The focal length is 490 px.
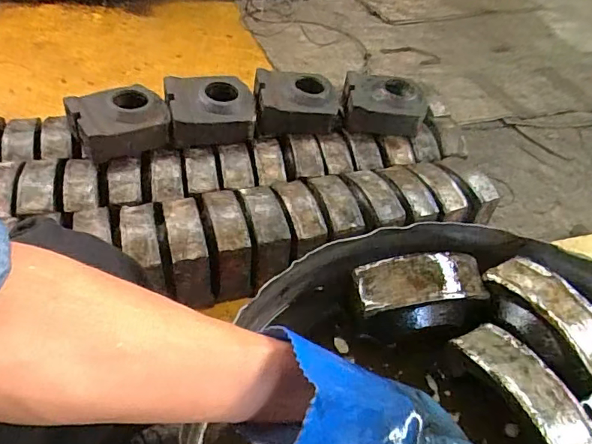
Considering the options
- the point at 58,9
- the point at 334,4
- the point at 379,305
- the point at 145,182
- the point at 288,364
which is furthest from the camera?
the point at 334,4

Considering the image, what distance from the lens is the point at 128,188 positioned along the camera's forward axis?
98.8cm

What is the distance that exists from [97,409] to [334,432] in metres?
0.147

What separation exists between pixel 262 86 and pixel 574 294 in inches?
31.25

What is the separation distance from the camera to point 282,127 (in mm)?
1127

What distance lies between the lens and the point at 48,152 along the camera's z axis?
1.056 meters

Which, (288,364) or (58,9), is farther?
(58,9)

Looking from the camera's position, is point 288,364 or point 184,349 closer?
point 184,349

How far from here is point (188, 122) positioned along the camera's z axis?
1.043 metres

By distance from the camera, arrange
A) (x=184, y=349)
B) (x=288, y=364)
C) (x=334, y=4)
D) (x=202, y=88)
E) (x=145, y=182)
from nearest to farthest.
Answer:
(x=184, y=349)
(x=288, y=364)
(x=145, y=182)
(x=202, y=88)
(x=334, y=4)

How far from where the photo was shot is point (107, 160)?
101.3 centimetres

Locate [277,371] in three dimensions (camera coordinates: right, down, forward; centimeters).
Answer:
(-1.3, 10.4, 33.8)

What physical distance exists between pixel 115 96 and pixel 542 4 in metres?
2.279

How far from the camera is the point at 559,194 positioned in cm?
136.0

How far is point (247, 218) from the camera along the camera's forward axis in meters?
0.942

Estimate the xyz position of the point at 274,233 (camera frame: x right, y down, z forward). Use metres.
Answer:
(-0.041, 0.022, 0.915)

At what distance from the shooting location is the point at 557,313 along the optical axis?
529mm

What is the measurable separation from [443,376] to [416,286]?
4.18 inches

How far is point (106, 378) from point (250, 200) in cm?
70.1

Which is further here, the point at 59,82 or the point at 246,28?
the point at 246,28

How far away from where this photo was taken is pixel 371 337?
0.574m

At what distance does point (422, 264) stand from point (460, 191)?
21.31 inches

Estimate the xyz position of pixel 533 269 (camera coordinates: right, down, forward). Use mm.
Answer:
(277, 55, 566)
